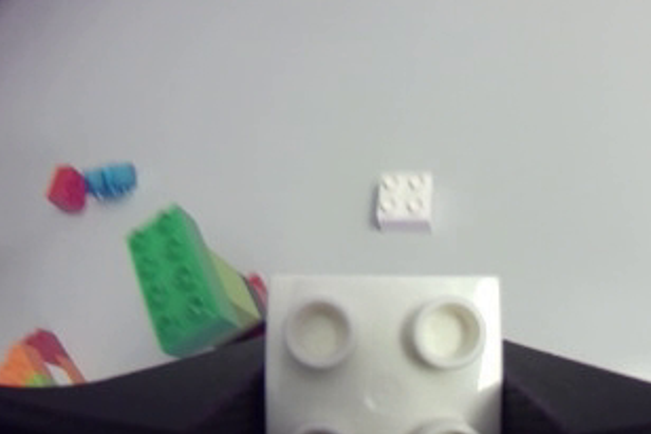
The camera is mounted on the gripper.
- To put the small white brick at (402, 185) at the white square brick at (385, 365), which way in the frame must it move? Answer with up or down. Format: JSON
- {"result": "down"}
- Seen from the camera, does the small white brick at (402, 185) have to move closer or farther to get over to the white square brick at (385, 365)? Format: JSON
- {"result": "closer"}
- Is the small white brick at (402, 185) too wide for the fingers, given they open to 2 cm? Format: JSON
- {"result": true}
